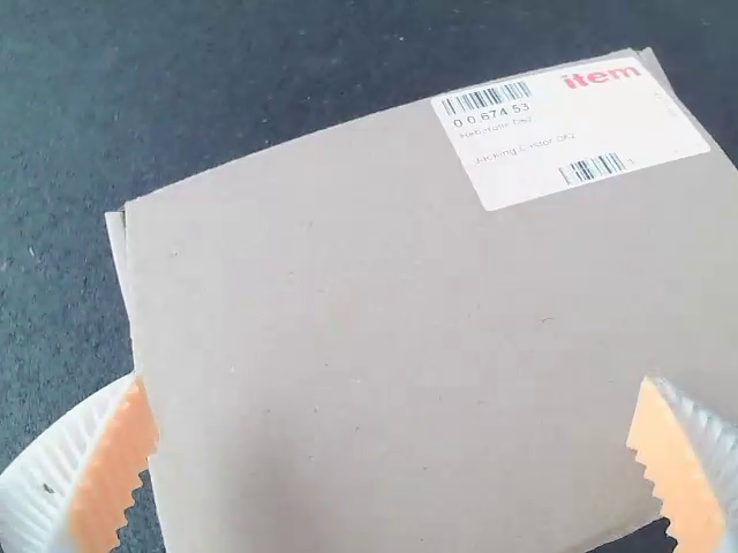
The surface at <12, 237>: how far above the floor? Its height is 0.0 inches.
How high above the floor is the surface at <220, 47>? Its height is 0.0 inches.
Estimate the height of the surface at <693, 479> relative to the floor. It's 5.9 inches up.
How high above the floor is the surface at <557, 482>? It's 4.3 inches up.
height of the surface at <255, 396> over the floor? It's 3.9 inches up.
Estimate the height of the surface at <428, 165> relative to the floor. Its height is 3.5 inches.
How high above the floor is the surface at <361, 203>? Its height is 3.6 inches.
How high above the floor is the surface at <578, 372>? Its height is 4.1 inches.
